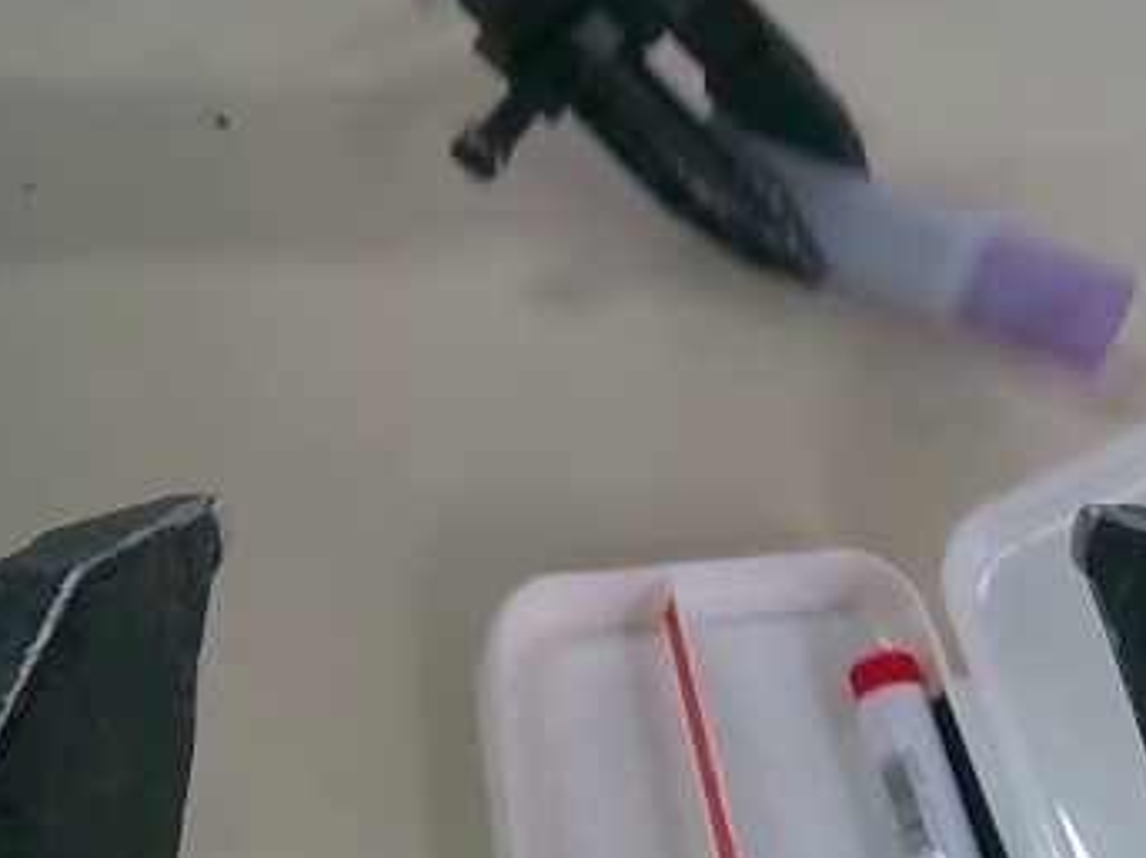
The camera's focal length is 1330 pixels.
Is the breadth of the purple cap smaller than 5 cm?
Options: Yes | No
Yes
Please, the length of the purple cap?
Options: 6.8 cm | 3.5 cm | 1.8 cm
3.5 cm
